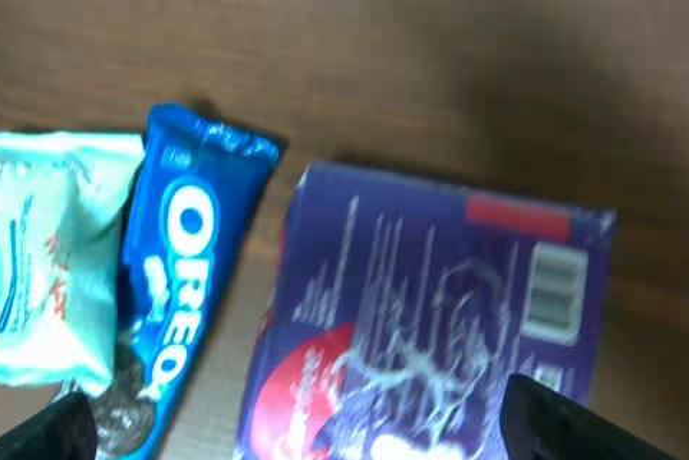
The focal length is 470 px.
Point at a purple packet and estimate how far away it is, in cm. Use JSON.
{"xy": [434, 331], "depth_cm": 15.8}
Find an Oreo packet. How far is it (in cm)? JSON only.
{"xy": [172, 311], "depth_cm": 20.2}
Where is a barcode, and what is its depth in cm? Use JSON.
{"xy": [556, 288], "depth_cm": 16.1}
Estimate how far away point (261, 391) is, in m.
0.159
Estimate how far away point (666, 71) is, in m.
0.226
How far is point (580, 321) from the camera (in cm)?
15.9
